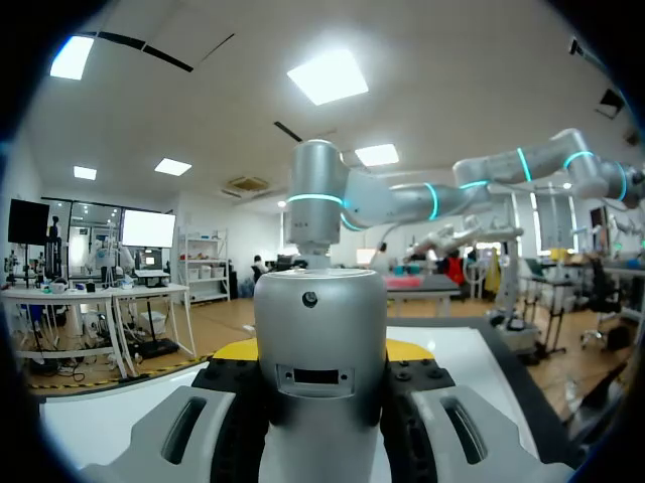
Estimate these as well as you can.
From where this photo was taken, how far away is the point at (393, 281)? Answer in m. Return JSON.
Answer: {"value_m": 1.64}
Need to know the nearer one: the point at (228, 245) or the point at (277, 151). Return JSON.
Answer: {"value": "point at (277, 151)"}
What is the distance between the camera and the point at (280, 213)? Answer in m. Return JSON.
Answer: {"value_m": 6.30}
From the viewpoint of this shot, is the point at (262, 101) under 1.1 m away? Return JSON.
Answer: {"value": false}
Compute the depth of the point at (177, 156) in camera coordinates. Answer in m. Return JSON.
Answer: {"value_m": 2.55}
If I'm looking through this camera, how far away is the point at (153, 246)? Answer in m. Return JSON.
Answer: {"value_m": 1.66}
Find the real distance, not the image one, between the point at (177, 156) and the point at (228, 245). Answer in m. Return JSON.
Answer: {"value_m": 2.88}
Between the point at (277, 151) and the point at (262, 101), what's the distance? Answer in m. Return JSON.
Answer: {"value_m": 1.17}
